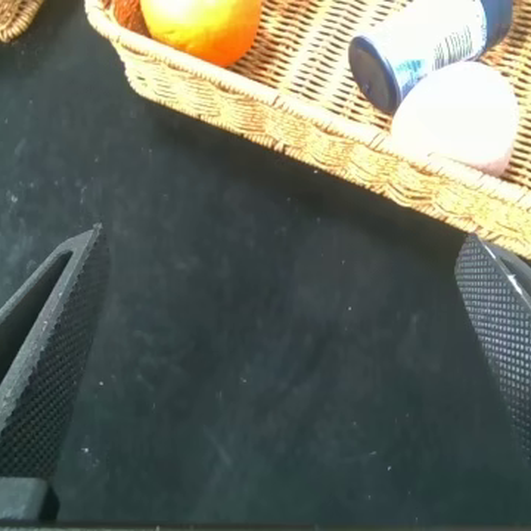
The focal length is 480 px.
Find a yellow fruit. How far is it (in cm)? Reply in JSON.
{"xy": [207, 28], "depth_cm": 27.0}
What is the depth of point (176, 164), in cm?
32.2
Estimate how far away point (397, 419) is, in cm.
27.1
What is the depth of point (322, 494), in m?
0.268
